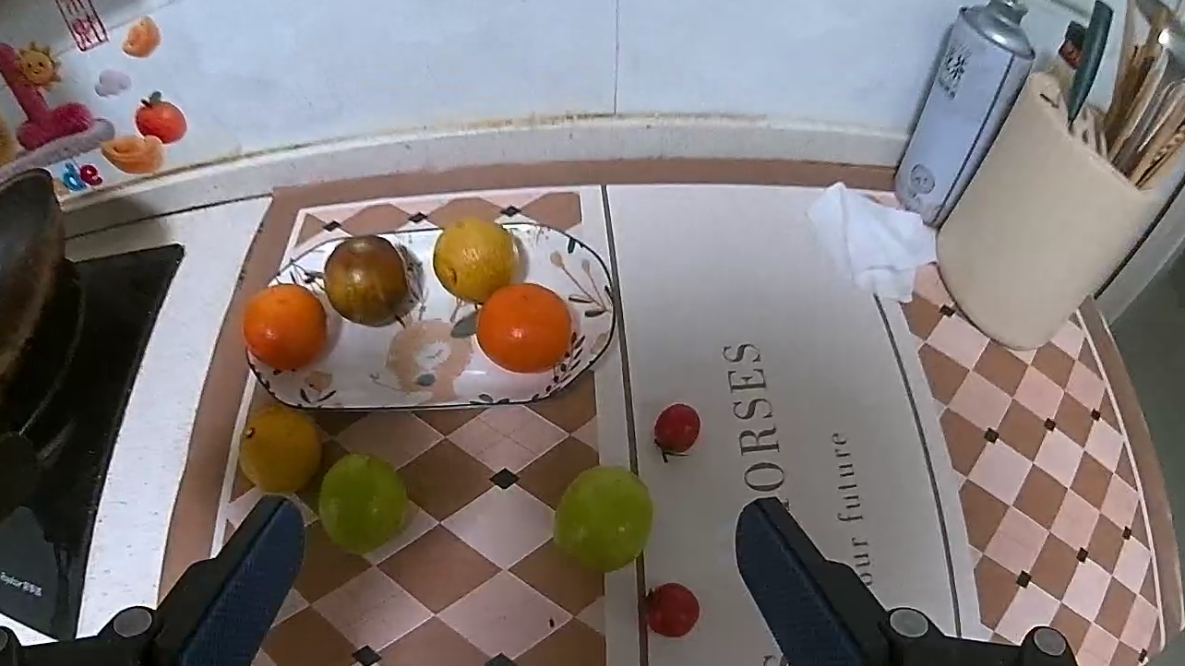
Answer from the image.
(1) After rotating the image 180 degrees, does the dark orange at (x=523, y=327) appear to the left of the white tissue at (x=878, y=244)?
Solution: no
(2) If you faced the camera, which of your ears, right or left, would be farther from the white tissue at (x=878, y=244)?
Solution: right
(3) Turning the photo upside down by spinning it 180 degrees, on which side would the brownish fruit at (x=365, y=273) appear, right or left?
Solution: right
